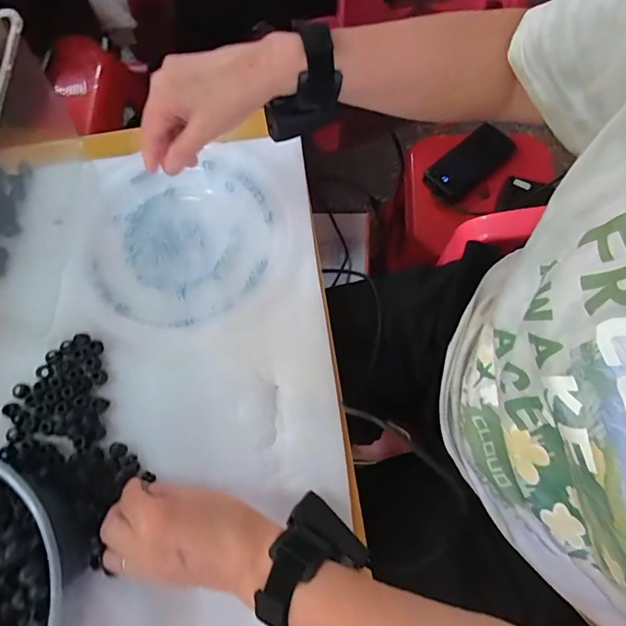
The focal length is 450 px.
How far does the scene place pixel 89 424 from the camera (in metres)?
0.449

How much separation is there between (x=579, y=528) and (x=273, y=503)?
0.259 metres

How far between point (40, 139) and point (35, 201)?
11.9cm

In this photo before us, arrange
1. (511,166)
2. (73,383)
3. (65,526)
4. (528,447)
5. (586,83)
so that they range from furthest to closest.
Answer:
(511,166) → (73,383) → (65,526) → (528,447) → (586,83)

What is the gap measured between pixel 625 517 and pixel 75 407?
0.462 meters

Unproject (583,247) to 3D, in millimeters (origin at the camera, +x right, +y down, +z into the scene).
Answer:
(171, -41, 283)

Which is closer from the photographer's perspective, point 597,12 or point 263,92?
point 597,12

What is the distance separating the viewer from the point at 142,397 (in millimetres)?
460

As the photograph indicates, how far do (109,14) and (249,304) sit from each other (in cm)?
71.4

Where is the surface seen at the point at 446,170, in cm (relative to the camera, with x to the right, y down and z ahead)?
(23.5, -25.0, 78.5)

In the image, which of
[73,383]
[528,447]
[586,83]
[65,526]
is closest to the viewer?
[586,83]

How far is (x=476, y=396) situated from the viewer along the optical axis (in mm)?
424

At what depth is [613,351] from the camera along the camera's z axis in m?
0.254

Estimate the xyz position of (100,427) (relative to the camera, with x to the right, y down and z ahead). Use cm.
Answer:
(-21.4, 11.5, 45.0)

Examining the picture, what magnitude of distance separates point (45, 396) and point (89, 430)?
6.2 cm

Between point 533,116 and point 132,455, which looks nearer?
point 533,116

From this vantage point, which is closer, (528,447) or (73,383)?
(528,447)

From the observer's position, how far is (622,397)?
0.250 meters

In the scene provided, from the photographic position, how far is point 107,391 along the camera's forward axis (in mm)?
462

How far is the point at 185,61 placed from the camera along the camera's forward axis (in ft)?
1.211

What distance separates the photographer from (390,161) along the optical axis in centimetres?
113.1

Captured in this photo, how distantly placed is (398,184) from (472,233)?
24.06 inches

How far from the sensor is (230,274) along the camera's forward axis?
494 millimetres
